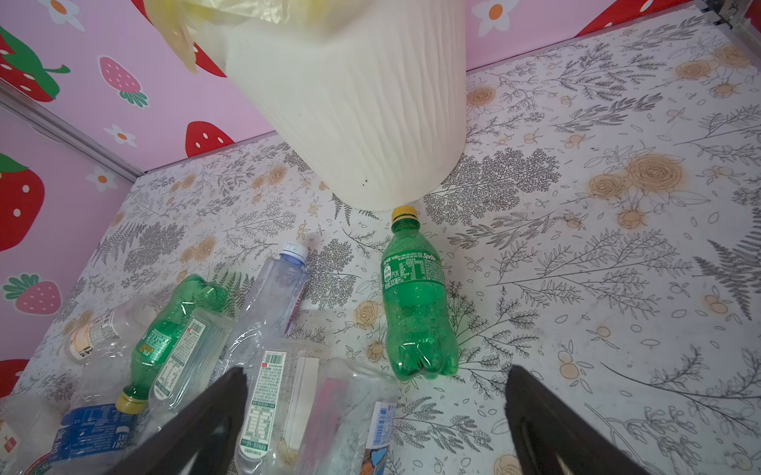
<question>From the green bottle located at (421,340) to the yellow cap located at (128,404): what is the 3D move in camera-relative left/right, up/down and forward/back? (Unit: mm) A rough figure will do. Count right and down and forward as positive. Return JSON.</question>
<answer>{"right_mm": -331, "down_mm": 111, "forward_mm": 103}</answer>
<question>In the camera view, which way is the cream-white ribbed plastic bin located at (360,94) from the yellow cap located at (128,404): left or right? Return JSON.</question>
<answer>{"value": "right"}</answer>
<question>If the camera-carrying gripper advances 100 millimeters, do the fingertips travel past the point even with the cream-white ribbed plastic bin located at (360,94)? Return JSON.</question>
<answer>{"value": false}</answer>
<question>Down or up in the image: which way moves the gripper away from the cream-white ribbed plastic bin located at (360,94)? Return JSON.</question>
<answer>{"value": "down"}</answer>
